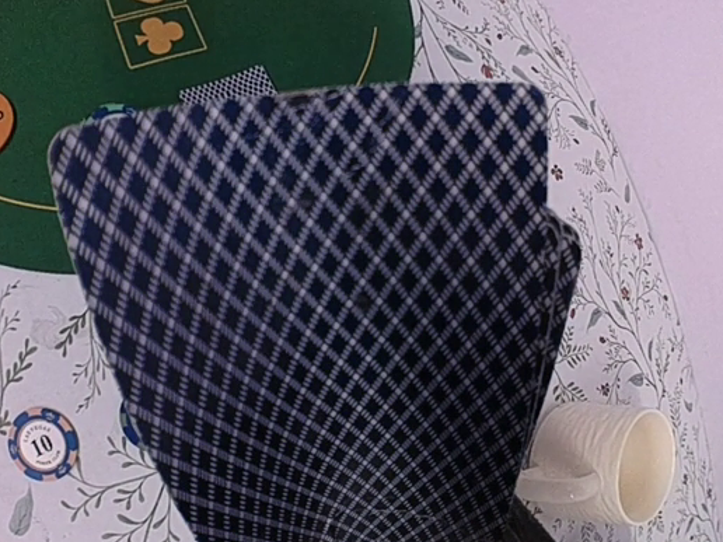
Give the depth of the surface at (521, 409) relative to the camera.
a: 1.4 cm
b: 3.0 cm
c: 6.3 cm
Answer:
c
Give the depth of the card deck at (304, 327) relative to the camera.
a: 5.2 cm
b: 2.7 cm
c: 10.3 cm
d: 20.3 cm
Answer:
a
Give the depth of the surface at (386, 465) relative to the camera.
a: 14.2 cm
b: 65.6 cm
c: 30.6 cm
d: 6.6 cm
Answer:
d
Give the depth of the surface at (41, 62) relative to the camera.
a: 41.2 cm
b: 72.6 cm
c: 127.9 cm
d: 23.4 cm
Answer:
d
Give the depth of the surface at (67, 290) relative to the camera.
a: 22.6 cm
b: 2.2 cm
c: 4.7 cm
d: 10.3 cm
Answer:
a
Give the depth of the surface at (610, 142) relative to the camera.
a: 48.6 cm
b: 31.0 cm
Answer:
a
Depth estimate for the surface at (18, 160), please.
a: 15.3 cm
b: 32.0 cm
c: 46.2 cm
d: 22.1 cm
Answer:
d
